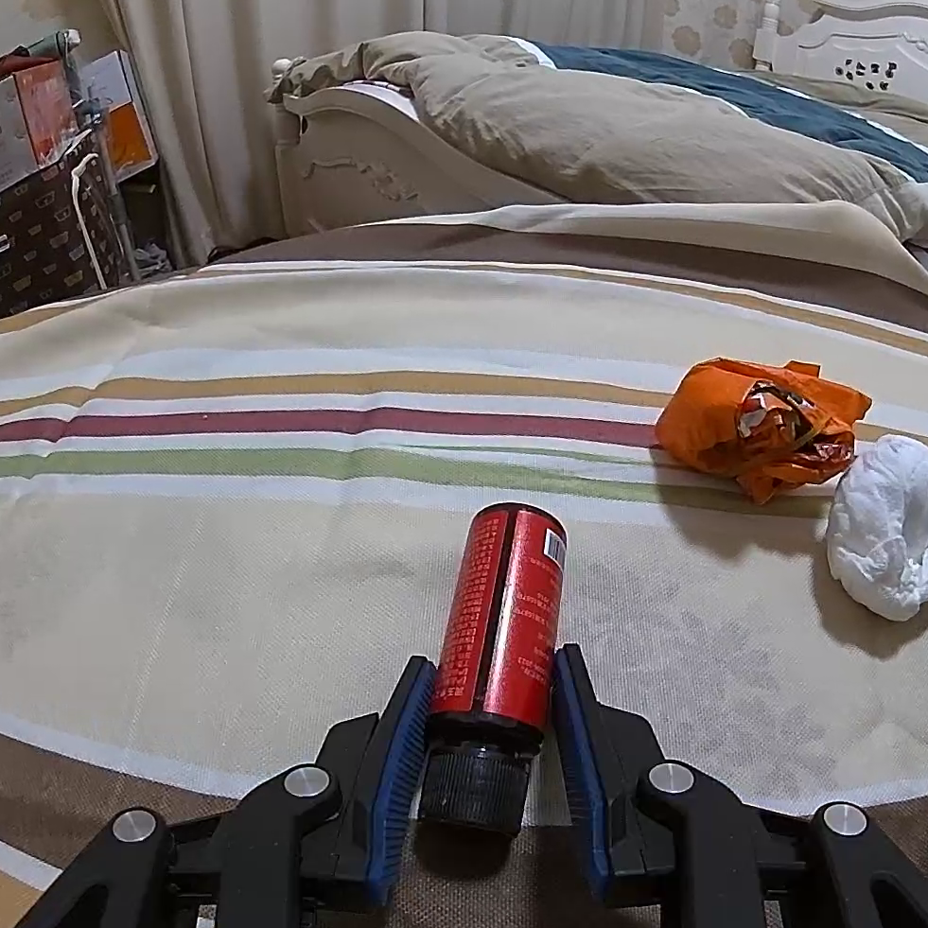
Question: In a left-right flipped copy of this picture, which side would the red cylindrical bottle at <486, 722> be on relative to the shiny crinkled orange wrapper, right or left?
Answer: right

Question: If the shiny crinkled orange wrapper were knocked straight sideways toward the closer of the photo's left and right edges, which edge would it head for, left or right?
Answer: right

